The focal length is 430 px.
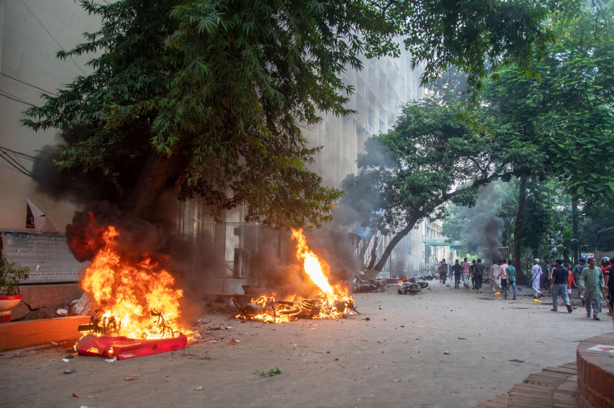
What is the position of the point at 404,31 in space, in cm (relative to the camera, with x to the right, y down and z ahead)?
(219, -386, 967)

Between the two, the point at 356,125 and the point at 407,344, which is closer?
the point at 407,344

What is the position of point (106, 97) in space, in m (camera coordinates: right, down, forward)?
(-3.64, -1.94, 7.84)

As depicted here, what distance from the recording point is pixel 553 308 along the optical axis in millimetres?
14078

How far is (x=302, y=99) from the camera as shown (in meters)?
8.82

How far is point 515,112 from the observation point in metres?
18.8

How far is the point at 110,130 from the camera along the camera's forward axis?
8375 mm

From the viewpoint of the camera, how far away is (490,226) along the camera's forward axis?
4069 centimetres

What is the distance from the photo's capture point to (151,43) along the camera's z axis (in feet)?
29.0

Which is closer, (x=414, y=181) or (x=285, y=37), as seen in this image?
(x=285, y=37)

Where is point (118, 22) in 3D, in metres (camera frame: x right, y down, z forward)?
(-4.09, -3.95, 9.37)

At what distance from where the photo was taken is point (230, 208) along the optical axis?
1047 centimetres

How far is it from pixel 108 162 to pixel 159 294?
2835 millimetres

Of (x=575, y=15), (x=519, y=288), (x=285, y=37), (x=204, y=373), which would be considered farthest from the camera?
(x=519, y=288)

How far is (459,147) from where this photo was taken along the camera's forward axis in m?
20.1

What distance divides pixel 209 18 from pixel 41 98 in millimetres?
6569

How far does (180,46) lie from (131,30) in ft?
10.9

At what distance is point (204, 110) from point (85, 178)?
4509 millimetres

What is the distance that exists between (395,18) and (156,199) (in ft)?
23.4

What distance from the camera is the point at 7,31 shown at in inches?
390

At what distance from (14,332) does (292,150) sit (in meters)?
6.02

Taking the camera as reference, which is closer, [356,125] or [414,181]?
[414,181]

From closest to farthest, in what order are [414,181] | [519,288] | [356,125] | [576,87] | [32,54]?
[32,54]
[576,87]
[414,181]
[519,288]
[356,125]
